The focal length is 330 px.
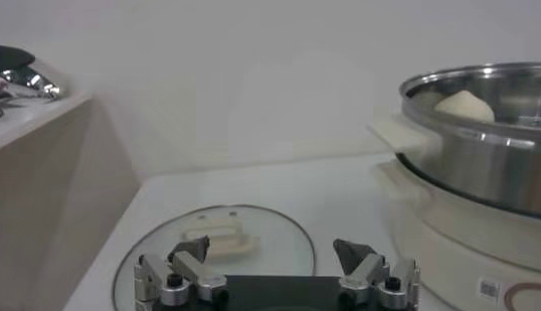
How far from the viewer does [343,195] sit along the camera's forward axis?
599mm

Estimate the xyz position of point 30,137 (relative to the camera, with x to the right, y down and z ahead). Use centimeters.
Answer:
(-53.5, -4.0, 71.8)

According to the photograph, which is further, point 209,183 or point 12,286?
point 12,286

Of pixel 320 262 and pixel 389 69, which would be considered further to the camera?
pixel 389 69

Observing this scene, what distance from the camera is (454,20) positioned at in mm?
639

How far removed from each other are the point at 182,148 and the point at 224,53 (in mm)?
229

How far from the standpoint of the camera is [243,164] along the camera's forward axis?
2.478 feet

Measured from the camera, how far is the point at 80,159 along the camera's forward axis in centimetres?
74.5

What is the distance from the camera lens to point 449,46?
0.660 meters

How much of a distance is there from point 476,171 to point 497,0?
0.507 metres

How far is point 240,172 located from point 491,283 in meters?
0.494

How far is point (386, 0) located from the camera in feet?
2.046

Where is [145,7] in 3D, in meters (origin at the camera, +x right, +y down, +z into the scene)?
(-0.237, -0.279, 0.622)

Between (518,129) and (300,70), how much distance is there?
464mm

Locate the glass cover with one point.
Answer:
[240, 247]

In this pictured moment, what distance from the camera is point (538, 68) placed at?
443mm

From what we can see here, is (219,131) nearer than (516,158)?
No

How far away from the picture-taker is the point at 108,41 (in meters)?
0.646
